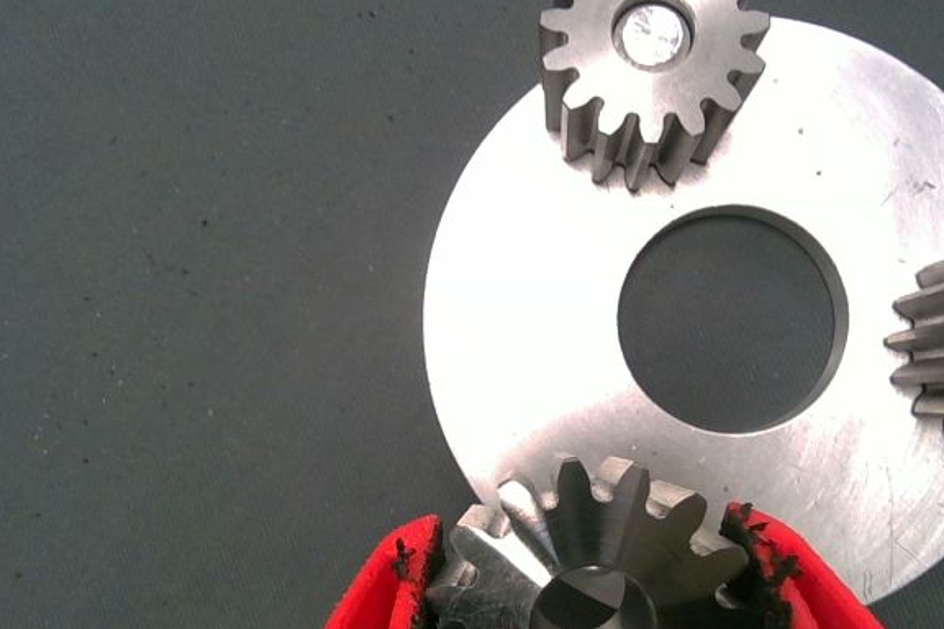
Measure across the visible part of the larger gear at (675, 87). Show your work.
Real size ≈ 3.9 cm
Edge pixels: (544, 87), (749, 87)
Apparent size = 749 − 544 = 205 px
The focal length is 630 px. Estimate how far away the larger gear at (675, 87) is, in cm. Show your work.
Depth = focal length × real size / apparent size = 630 × 3.9 / 205 = 12.0 cm
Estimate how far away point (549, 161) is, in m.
0.142
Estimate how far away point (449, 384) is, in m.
0.141
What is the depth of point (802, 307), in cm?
14.5
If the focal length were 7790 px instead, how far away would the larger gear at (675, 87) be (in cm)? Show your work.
Depth = focal length × real size / apparent size = 7790 × 3.9 / 205 = 148.2 cm
